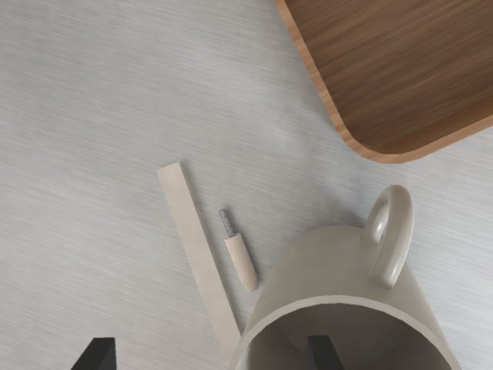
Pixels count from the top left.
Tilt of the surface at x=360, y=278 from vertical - 0°
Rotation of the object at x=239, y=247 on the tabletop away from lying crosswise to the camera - 68°
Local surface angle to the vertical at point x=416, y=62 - 90°
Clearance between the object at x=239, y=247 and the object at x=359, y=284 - 0.5 centimetres
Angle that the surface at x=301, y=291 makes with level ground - 90°
